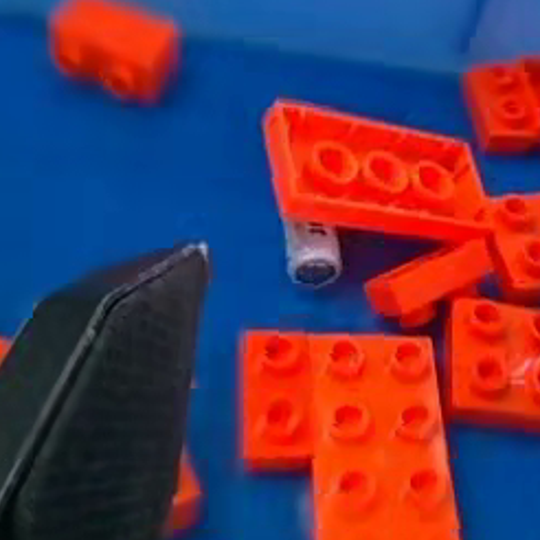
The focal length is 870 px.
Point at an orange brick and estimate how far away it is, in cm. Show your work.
Pixel: (508, 354)
Edge pixels: (508, 427), (515, 306)
Size in pixels = sqrt((515 - 508)^2 + (427 - 306)^2) = 121 px
Physical size ≈ 3.2 cm
Depth = focal length * physical size / size in pixels = 870 * 3.2 / 121 = 23.0 cm
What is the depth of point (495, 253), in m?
0.240
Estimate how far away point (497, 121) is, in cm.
27.3
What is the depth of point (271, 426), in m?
0.193
